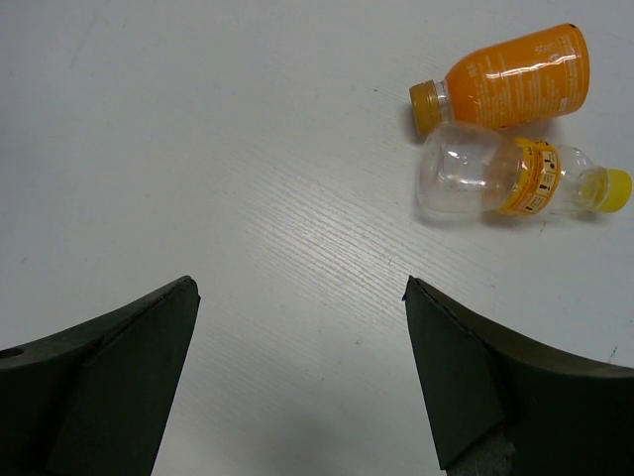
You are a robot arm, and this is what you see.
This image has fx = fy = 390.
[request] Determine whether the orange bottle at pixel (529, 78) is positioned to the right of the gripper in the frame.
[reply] Yes
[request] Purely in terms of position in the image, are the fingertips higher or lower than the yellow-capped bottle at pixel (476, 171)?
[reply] Lower
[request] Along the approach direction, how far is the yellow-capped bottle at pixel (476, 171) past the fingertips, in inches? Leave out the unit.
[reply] 4.9
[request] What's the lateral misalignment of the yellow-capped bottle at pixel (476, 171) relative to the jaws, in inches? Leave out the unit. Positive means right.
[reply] 4.5
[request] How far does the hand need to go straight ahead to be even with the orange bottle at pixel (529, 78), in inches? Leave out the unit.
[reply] 6.8
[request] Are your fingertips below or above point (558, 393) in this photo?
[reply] Above
